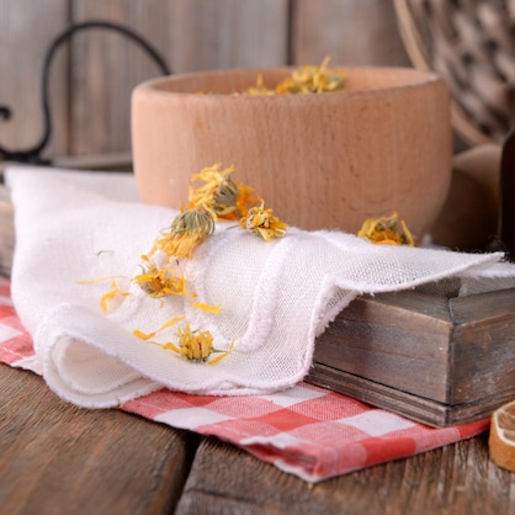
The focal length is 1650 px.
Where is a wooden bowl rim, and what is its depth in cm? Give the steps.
Position in the image: (282, 72)
Endpoints: (134, 89), (445, 81)
Size in pixels = sqrt((445 - 134)^2 + (89 - 81)^2) = 311 px
Physical size ≈ 12.0 cm
Depth = focal length * physical size / size in pixels = 1650 * 12.0 / 311 = 63.7 cm
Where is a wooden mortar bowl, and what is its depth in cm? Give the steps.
Position in the image: (302, 144)
Endpoints: (132, 129), (450, 154)
Size in pixels = sqrt((450 - 132)^2 + (154 - 129)^2) = 319 px
Physical size ≈ 11.5 cm
Depth = focal length * physical size / size in pixels = 1650 * 11.5 / 319 = 59.5 cm
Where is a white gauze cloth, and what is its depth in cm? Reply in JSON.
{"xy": [217, 275], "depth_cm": 55.1}
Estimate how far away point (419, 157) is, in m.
0.611
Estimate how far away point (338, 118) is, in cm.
58.5
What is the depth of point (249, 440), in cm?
49.1
